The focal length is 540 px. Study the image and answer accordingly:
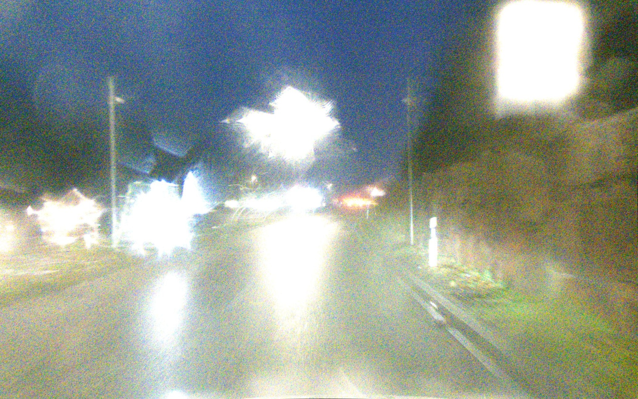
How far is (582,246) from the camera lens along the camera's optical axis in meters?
6.07

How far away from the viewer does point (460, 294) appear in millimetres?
8470

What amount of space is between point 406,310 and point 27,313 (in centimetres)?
532

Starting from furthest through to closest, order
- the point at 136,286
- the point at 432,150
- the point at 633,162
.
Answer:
the point at 432,150, the point at 136,286, the point at 633,162

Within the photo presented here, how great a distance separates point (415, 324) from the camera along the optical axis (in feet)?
23.4

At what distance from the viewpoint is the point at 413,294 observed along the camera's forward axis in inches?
358

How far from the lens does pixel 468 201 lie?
37.0ft

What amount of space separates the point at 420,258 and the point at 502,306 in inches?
240

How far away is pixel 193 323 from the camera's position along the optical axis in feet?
22.6

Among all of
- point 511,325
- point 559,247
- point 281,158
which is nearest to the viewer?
point 511,325

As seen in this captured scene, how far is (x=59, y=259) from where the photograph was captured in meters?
12.9

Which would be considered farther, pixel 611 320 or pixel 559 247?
pixel 559 247

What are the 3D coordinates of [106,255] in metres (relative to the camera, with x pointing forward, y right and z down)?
(13.50, -5.49, 1.41)

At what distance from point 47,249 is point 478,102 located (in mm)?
12943

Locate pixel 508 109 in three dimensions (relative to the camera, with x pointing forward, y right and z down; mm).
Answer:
(7275, 2497, -1126)

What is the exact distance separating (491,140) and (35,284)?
7539 mm

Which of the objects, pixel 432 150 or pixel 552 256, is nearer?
pixel 552 256

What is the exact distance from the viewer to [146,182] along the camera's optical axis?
59107 millimetres

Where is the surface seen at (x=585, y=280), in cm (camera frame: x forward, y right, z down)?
(615, 300, 92)

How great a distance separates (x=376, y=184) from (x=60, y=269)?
43792mm

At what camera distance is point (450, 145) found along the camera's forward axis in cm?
2580

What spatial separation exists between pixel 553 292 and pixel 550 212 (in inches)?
40.5
